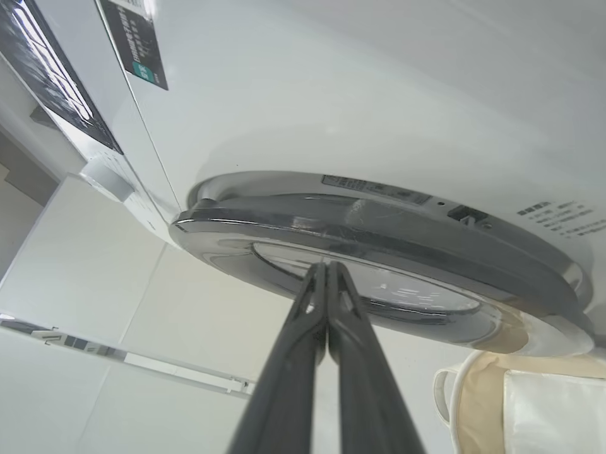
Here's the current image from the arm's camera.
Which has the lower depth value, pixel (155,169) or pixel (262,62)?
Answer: pixel (262,62)
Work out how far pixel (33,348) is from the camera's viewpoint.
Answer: 1606 millimetres
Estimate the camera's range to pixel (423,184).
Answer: 197 millimetres
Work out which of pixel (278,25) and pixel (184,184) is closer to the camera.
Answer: pixel (278,25)
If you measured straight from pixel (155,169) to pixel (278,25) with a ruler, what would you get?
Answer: 229 millimetres
